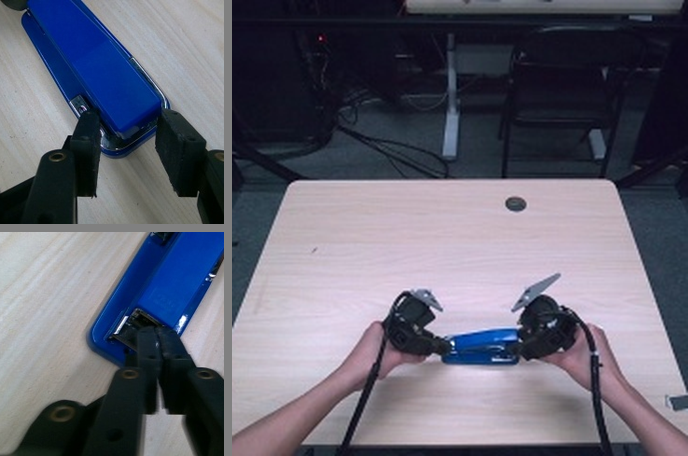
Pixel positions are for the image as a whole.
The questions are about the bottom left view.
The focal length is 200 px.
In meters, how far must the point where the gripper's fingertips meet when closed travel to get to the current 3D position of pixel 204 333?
0.052

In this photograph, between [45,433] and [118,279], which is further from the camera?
[118,279]

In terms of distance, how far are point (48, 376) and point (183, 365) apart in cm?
7.5

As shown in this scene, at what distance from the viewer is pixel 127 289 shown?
130mm

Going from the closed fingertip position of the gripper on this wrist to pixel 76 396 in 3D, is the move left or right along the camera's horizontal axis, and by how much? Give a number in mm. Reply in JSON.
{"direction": "left", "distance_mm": 45}

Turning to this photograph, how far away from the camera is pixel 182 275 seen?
106 millimetres

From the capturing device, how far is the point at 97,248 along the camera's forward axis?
14.0 cm

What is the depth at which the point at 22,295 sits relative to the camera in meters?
0.125

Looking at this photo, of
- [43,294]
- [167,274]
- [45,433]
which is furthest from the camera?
[43,294]

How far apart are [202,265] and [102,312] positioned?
64mm

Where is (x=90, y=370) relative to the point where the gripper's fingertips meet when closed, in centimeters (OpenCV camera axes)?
(-3.9, 1.3, 1.2)

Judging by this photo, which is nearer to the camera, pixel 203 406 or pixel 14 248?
pixel 203 406

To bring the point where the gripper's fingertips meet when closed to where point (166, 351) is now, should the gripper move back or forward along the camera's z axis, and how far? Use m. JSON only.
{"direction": "back", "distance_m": 0.027}

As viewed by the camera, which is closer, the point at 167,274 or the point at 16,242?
the point at 167,274

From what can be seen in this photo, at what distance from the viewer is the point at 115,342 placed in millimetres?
109

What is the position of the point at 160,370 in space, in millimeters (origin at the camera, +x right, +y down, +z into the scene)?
(20, 11, 79)

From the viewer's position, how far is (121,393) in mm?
64

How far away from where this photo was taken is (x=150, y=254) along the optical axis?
13.5 centimetres

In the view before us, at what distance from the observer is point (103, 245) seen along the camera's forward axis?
141mm

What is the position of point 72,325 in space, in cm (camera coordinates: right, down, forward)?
(-2.3, -1.1, 12.5)

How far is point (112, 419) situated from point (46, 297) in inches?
3.70

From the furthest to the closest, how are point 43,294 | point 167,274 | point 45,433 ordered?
point 43,294
point 167,274
point 45,433

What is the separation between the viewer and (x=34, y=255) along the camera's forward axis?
0.431 ft

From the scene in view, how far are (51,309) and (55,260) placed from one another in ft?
0.108

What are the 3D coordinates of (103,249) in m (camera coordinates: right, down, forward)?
(-0.006, -0.065, 0.141)

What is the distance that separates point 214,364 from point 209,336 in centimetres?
2.1
